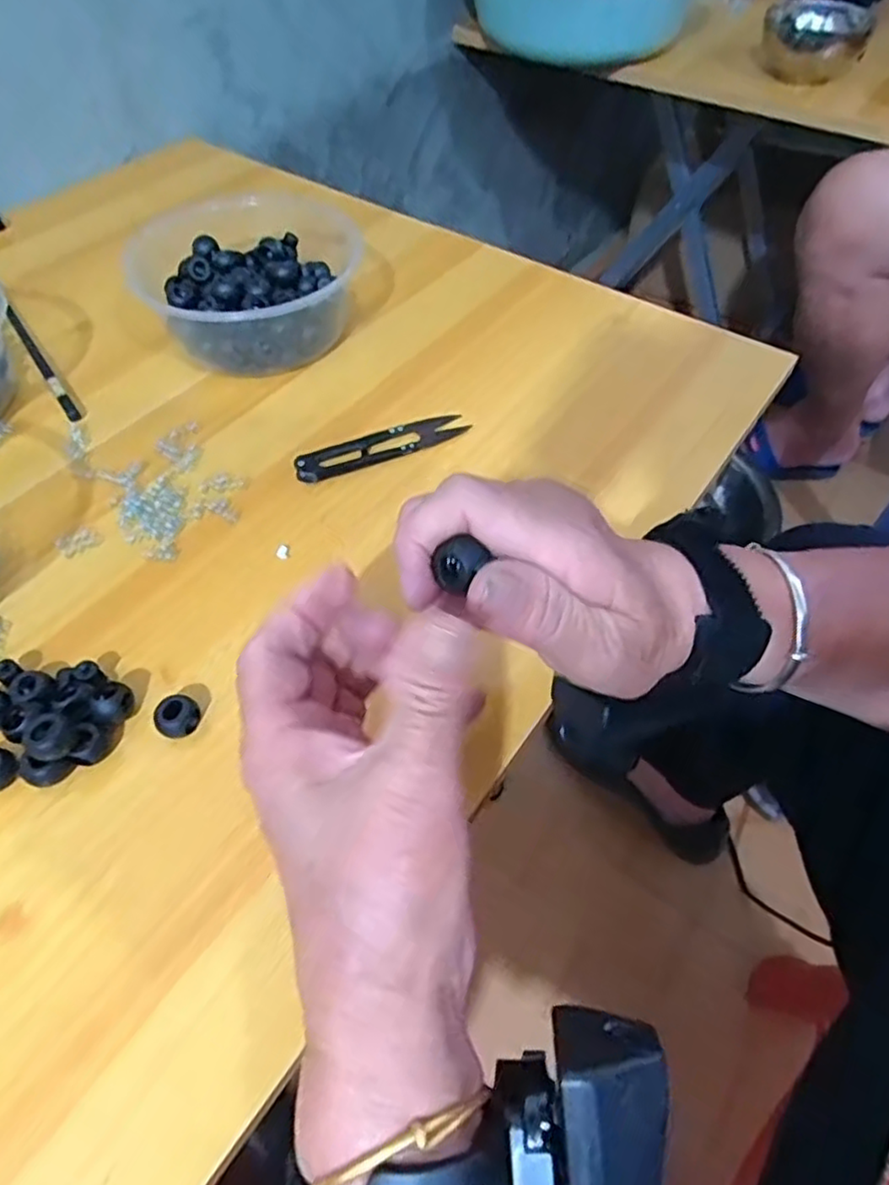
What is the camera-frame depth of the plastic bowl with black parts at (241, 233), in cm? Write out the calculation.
Edges: (122, 259), (362, 259)
Physical size across the line of sight ≈ 15.1 cm
Apparent size = 362 − 122 = 240 px
Focal length ≈ 680 px
Depth = focal length × physical size / apparent size = 680 × 15.1 / 240 = 42.8 cm
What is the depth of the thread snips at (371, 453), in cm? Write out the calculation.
Edges: (295, 477), (468, 424)
Physical size across the line of sight ≈ 10.0 cm
Apparent size = √((468 − 295)² + (477 − 424)²) = 181 px
Depth = focal length × physical size / apparent size = 680 × 10.0 / 181 = 37.6 cm
